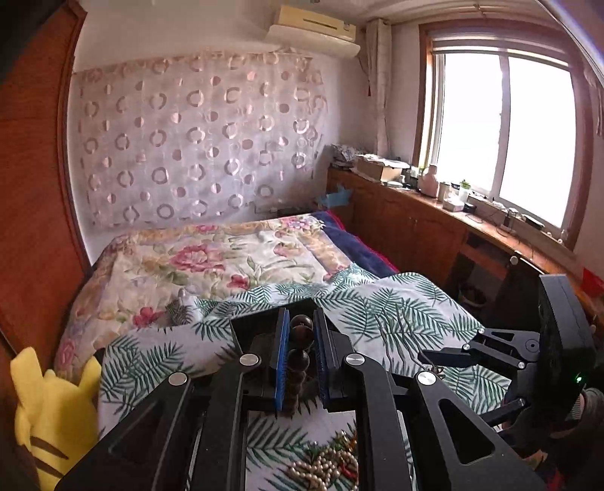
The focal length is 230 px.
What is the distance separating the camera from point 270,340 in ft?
0.290

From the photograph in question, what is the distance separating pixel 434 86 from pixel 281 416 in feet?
7.725

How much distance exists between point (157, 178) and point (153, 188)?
0.095 metres

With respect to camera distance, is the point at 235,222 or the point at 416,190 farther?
the point at 235,222

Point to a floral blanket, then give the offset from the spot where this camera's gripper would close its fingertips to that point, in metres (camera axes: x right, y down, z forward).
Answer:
[211,260], offset (-0.426, -0.017, 0.912)

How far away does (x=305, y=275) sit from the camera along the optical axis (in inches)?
38.71

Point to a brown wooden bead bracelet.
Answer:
[300, 340]

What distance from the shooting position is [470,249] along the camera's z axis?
3.568 ft

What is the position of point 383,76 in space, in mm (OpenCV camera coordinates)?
(759, -1676, 1570)

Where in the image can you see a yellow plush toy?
(49,411)

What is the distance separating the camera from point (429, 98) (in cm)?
143.3

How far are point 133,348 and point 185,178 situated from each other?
1.785m

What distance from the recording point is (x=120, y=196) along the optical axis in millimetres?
1486

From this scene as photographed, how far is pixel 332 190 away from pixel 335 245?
115.8 cm

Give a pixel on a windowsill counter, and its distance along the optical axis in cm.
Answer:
(435, 204), 133.1 cm

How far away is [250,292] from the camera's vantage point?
79.3cm

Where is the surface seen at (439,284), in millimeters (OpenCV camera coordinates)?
(914, 184, 1332)

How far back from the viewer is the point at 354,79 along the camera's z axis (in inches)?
71.67

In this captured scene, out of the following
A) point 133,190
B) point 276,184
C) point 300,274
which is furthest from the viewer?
point 276,184

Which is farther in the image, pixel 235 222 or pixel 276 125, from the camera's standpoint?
pixel 235 222

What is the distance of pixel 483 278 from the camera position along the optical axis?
1301 millimetres
